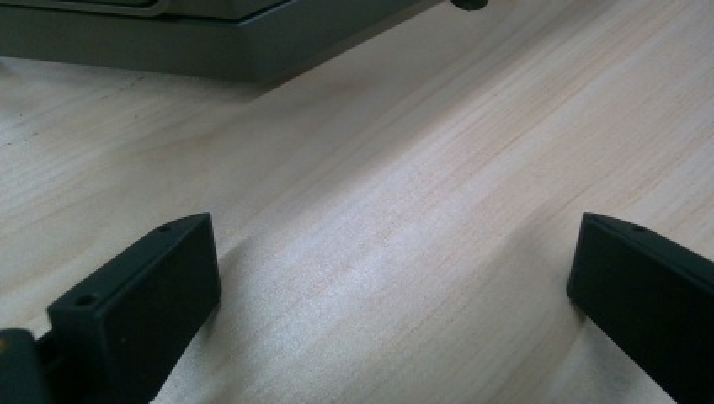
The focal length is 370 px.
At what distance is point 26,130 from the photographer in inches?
6.18

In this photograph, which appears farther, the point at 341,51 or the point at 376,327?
the point at 341,51

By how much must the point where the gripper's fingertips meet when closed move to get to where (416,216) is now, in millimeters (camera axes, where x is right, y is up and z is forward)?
(13, 2, 25)

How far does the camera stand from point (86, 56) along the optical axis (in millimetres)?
149

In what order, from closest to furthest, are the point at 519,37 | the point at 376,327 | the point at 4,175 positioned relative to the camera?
the point at 376,327
the point at 4,175
the point at 519,37

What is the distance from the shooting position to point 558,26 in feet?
0.619

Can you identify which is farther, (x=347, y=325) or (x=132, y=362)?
(x=347, y=325)

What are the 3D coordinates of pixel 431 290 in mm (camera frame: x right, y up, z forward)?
(26, -30, 125)

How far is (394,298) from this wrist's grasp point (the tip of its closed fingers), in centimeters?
2.8

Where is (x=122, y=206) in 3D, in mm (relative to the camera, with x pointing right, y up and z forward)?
(-90, -1, 140)

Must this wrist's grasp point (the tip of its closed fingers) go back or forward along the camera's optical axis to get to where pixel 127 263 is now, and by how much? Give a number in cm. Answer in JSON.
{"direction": "back", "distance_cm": 4.4}

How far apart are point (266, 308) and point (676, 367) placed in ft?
0.346

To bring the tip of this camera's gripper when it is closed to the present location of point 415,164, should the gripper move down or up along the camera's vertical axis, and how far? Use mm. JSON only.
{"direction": "up", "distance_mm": 23}

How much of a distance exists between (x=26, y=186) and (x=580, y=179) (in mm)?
221

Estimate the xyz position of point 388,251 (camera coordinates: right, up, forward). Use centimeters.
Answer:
(1.1, -1.8, 13.2)

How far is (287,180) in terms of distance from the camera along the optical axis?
145mm

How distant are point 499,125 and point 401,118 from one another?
4.3cm

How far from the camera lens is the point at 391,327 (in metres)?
0.120

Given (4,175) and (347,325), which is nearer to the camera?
(347,325)

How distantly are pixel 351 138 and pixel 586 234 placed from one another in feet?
0.312

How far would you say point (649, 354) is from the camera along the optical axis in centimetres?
7.6

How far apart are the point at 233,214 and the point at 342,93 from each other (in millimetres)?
74

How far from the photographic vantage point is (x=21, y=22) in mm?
141

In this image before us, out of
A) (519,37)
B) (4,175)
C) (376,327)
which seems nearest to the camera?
(376,327)

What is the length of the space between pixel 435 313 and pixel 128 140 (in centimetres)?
14.2

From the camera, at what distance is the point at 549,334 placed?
11.9 centimetres

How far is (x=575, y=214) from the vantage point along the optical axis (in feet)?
0.456
